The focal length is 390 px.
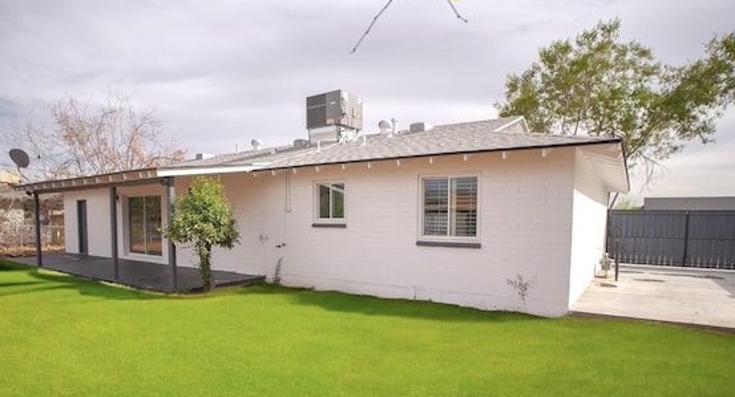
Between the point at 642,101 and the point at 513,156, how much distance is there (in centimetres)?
1420

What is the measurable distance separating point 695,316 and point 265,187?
9.61 metres

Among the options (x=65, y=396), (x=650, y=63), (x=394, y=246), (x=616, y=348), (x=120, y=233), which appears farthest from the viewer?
(x=650, y=63)

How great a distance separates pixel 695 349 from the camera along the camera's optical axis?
16.2 feet

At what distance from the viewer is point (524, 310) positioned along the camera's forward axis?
22.7ft

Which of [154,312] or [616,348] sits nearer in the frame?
[616,348]

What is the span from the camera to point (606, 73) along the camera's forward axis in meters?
17.9

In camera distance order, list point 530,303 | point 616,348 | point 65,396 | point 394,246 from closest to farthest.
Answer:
point 65,396
point 616,348
point 530,303
point 394,246

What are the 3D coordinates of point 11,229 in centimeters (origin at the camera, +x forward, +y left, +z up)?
(2064, 1892, -162)

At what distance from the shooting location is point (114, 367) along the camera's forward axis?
14.6ft

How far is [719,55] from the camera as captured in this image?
15.5 meters

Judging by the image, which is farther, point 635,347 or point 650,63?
point 650,63

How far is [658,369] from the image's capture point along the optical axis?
4344 millimetres

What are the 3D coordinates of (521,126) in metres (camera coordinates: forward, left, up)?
(12.58, -5.04, 2.35)

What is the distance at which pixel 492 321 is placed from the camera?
6444 millimetres

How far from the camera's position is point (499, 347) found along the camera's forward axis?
5150 mm

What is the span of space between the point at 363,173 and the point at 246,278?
442 cm

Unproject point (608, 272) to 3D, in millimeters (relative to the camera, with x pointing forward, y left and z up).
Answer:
(11466, -7193, -2225)

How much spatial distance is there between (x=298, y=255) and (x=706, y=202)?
30.2 m

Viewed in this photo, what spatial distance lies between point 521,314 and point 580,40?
1635cm

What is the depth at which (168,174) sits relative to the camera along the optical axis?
8.48 meters

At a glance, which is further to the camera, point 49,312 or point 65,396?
point 49,312

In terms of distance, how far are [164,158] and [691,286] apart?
27103 millimetres
